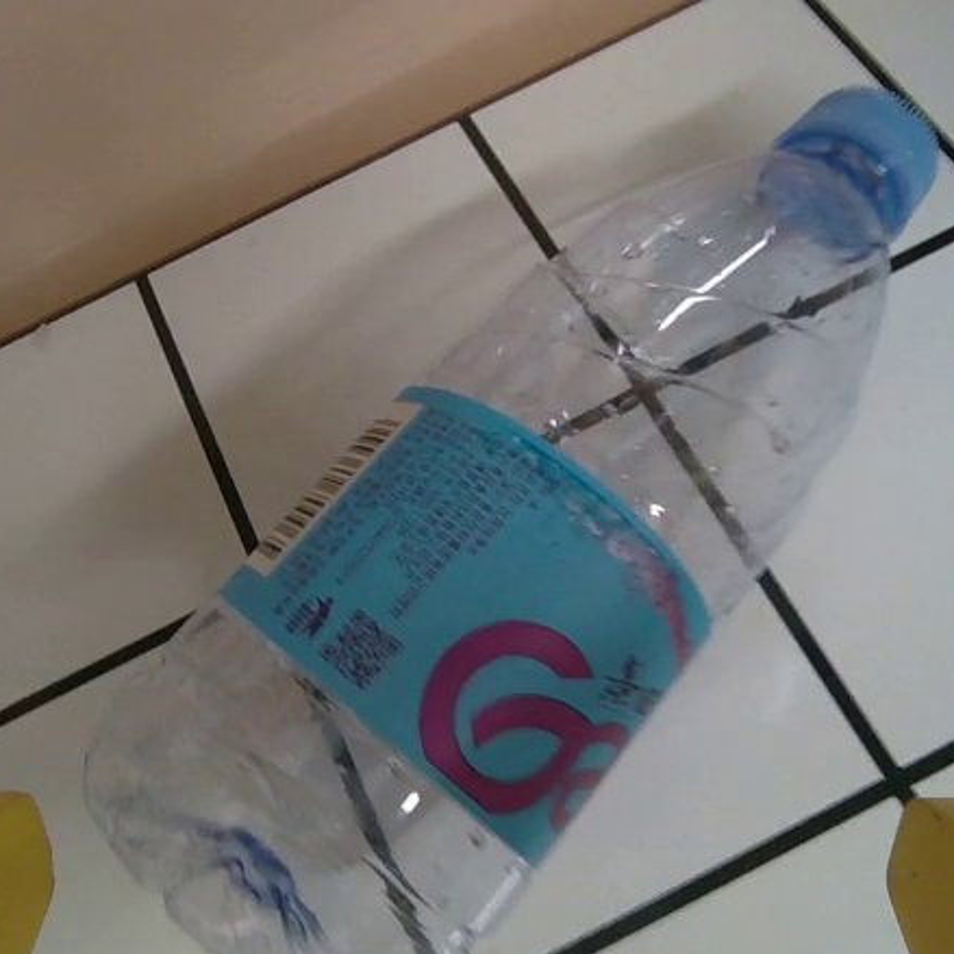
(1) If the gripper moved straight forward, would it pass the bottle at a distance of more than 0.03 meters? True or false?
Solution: false
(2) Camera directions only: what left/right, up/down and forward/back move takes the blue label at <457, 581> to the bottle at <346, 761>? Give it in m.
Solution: 0.015 meters to the left / 0.024 meters down / 0.005 meters back
